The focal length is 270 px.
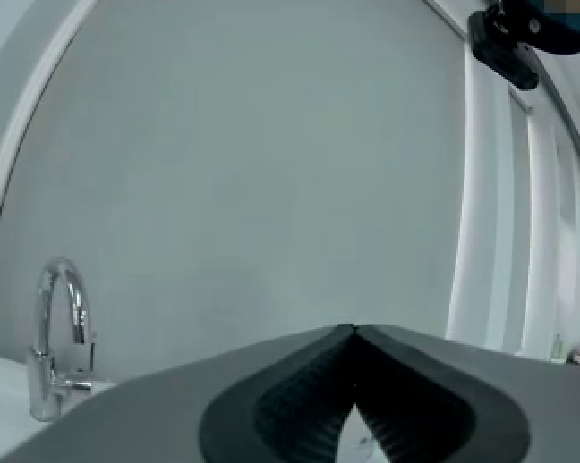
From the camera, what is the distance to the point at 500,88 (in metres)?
1.014

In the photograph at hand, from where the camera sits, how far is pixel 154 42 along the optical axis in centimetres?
57.8

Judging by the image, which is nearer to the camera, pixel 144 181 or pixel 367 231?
pixel 144 181

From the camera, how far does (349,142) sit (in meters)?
0.824

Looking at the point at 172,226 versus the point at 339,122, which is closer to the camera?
the point at 172,226

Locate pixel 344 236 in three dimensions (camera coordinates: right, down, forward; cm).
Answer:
(16.7, 1.8, 82.8)

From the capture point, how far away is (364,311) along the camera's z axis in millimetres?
870

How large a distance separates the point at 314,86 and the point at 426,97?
1.941 ft

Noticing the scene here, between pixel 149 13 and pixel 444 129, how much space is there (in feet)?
3.958

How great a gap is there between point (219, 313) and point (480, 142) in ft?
4.311

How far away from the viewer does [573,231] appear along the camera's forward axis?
1589 mm

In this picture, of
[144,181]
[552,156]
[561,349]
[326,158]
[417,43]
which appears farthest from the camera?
[561,349]

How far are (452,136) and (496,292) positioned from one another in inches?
30.04

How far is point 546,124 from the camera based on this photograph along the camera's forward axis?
1.384m

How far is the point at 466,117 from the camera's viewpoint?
1.125 meters

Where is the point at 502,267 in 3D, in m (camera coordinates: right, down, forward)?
(0.932, 0.189, 0.972)

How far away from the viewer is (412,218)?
0.957m

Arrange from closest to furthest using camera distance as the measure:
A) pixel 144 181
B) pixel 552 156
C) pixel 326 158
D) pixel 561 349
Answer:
pixel 144 181
pixel 326 158
pixel 552 156
pixel 561 349

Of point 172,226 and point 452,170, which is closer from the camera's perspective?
point 172,226

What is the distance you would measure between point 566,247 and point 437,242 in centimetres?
190.9

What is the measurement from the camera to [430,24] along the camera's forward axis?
1.009 metres

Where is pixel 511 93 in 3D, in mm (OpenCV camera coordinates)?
(1594, -1013, 1391)

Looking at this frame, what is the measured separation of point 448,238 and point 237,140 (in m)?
0.958
